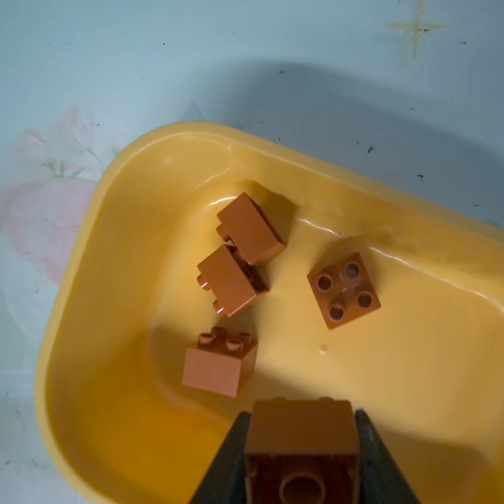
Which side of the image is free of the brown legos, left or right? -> left
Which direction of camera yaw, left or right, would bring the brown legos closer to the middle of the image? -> right
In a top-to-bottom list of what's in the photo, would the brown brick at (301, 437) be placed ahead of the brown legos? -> no
